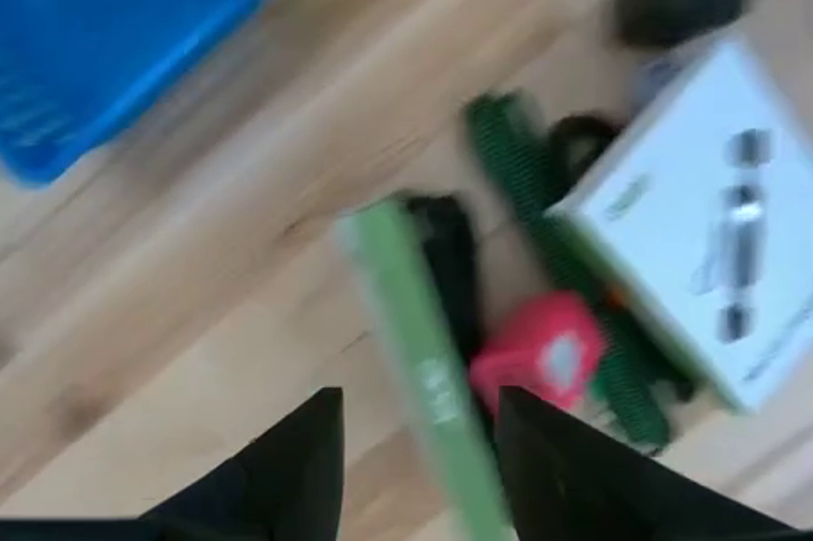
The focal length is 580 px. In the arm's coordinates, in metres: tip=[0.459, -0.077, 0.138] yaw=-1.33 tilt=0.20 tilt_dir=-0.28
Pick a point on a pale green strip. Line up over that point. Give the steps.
Pale green strip: pixel (427, 381)
Spot straight below the gripper: (391, 345)
Gap right in the image: about 0.011 m
Gap up in the image: about -0.011 m
Image right, in the arm's axes = (cos(yaw), sin(yaw)) = (cos(-1.33), sin(-1.33)) = (0.238, -0.971)
Image up, in the arm's axes = (-sin(yaw), cos(yaw)) = (0.971, 0.238)
Move = gap right * image right + gap up * image up = 0.011 * (0.238, -0.971) + (-0.011) * (0.971, 0.238) = (-0.008, -0.013) m
New position = tip + move = (0.459, -0.077) + (-0.008, -0.013) = (0.451, -0.090) m
Length of the move = sqrt((-0.008)^2 + (-0.013)^2) = 0.015 m
Already lined up (within 0.02 m)? 0.015 < 0.02, so yes
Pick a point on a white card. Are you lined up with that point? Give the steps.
White card: pixel (728, 252)
Spot straight below the gripper: (391, 345)
Gap right in the image: about 0.129 m
Gap up in the image: about 0.022 m
Image right, in the arm's axes = (cos(yaw), sin(yaw)) = (cos(-1.33), sin(-1.33)) = (0.238, -0.971)
Image up, in the arm's axes = (-sin(yaw), cos(yaw)) = (0.971, 0.238)
Move = gap right * image right + gap up * image up = 0.129 * (0.238, -0.971) + 0.022 * (0.971, 0.238) = (0.052, -0.120) m
New position = tip + move = (0.459, -0.077) + (0.052, -0.120) = (0.511, -0.197) m
Length of the move = sqrt(0.052^2 + (-0.120)^2) = 0.131 m
Lined up (within 0.02 m)? 0.131 >= 0.02, so no
